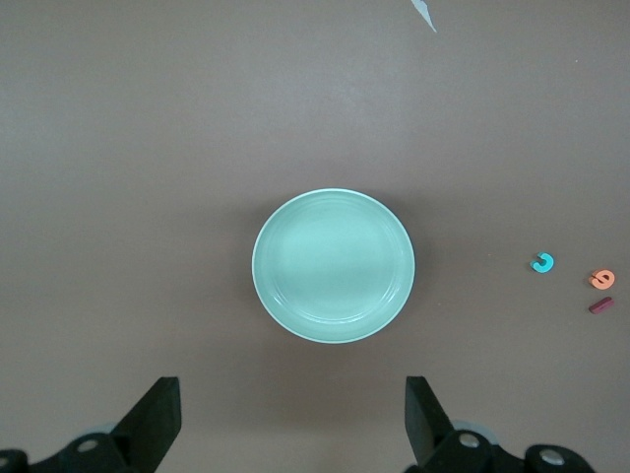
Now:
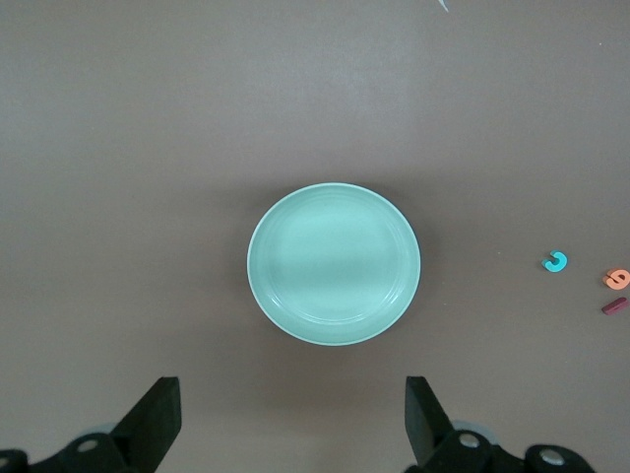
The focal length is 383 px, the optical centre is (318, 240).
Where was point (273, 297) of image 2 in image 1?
[276, 297]
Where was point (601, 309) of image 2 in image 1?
[588, 309]
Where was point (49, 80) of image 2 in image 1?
[72, 96]
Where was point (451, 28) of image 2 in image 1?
[439, 47]
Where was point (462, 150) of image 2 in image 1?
[452, 158]
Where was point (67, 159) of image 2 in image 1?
[86, 167]
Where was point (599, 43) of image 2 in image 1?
[575, 61]
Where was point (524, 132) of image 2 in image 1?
[509, 141]
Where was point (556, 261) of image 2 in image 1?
[543, 262]
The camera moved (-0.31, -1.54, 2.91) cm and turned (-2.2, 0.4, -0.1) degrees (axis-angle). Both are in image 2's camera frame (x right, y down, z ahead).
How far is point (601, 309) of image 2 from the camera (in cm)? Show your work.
In image 1: (588, 309)
Lens distortion: small
Corrected for the turn = (588, 309) rotated by (2.2, -0.4, 0.1) degrees = (582, 294)
Disparity in x = 582 - 601 = -19 px
Pixels from centre = 582 - 318 = 264 px
Depth = (focal length * move right - pixels from centre * move ahead) / disparity = (383 * (-0.31) - 264 * 2.91) / (-19) = (-118.73 - 768.24) / (-19) = -886.97 / (-19) = 46.7 cm
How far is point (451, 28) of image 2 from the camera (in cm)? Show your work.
In image 1: (439, 47)
Lens distortion: small
Corrected for the turn = (439, 47) rotated by (2.2, -0.4, 0.1) degrees = (439, 29)
Disparity in x = 439 - 451 = -12 px
Pixels from centre = 439 - 318 = 121 px
Depth = (focal length * move right - pixels from centre * move ahead) / disparity = (383 * (-0.31) - 121 * 2.91) / (-12) = (-118.73 - 352.11) / (-12) = -470.84 / (-12) = 39.2 cm
